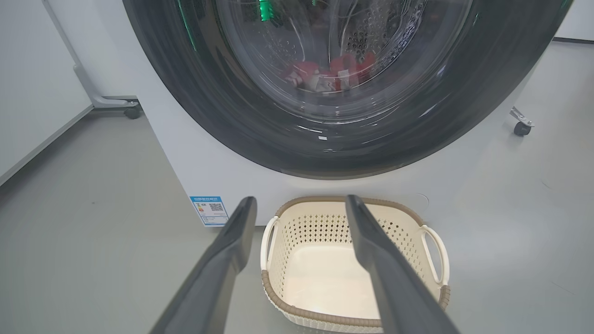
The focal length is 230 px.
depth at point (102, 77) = 34 inches
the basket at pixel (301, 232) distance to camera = 19 inches
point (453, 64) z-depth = 11 inches
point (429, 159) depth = 15 inches
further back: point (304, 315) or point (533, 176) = point (533, 176)
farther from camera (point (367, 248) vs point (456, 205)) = point (456, 205)
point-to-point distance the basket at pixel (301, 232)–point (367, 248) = 17 inches
